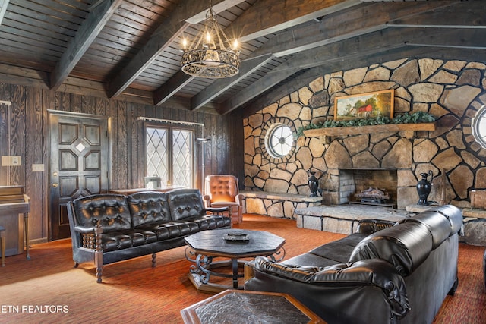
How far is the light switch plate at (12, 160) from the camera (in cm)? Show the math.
Endpoints: (1, 160), (21, 160)
Real size ≈ 28.9 cm
Size in the image = 21 − 1 = 20 px
Focal length ≈ 330 px
Distance from the camera = focal length × real size ÷ size in the image = 330 × 28.9 ÷ 20 = 476.9 cm
